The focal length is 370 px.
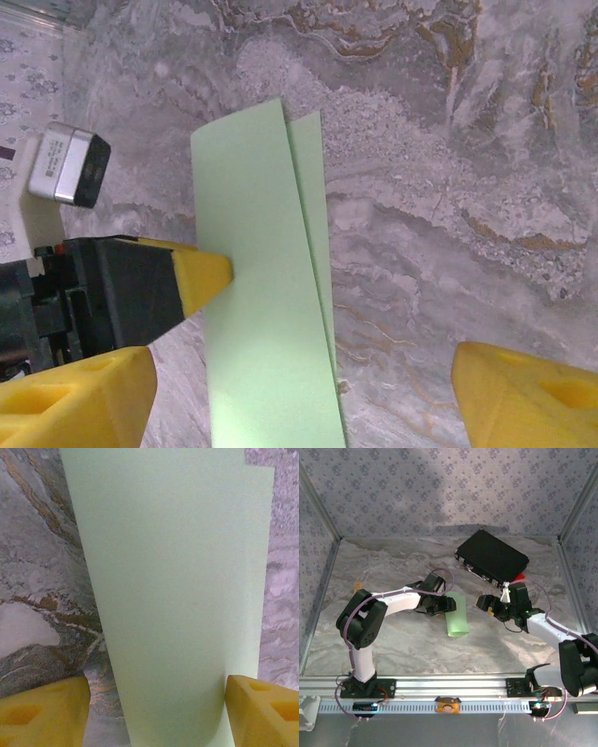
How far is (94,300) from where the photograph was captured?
172 millimetres

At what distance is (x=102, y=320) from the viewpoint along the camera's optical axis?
6.88 inches

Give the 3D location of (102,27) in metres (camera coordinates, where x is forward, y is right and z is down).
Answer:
(0.493, -0.270, -0.269)

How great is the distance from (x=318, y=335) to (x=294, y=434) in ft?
0.22

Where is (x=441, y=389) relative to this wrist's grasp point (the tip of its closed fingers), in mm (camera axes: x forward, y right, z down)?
(54, 57, 32)

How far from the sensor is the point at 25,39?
669mm

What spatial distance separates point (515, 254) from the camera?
12.8cm

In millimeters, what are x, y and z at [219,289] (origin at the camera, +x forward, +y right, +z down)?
(198, -43, 35)

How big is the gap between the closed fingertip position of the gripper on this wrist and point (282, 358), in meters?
0.14

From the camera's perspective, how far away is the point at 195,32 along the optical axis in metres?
0.30

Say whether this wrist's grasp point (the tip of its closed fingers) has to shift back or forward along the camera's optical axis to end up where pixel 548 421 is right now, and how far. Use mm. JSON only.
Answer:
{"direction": "back", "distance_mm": 33}

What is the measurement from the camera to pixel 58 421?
0.06m

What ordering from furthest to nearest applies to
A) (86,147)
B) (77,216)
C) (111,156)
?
(77,216)
(111,156)
(86,147)

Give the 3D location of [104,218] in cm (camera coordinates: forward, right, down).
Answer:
(49.0, -26.5, -0.8)

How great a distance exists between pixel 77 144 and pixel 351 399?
0.652 feet

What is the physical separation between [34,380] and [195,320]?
0.24 meters

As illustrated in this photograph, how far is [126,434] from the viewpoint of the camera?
8.1 centimetres

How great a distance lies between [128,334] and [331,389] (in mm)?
105

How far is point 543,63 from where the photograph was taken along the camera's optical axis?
0.12 m

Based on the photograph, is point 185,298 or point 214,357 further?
point 214,357

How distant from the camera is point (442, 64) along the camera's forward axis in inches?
5.78

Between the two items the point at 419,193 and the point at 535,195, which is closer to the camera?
the point at 535,195

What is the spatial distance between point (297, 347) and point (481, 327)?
106mm

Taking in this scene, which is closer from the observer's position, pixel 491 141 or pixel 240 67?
pixel 491 141

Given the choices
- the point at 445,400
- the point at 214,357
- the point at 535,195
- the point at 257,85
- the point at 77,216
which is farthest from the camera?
the point at 77,216

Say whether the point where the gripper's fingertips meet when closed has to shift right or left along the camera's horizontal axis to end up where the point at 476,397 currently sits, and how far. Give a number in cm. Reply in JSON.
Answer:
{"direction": "right", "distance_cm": 4.0}

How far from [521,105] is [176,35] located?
30.3 cm
